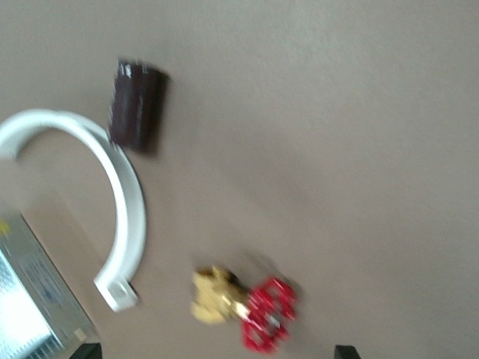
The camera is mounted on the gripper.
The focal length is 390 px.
For the dark cylindrical capacitor, the width is 3.7cm.
The estimated length of the dark cylindrical capacitor is 6.1cm.
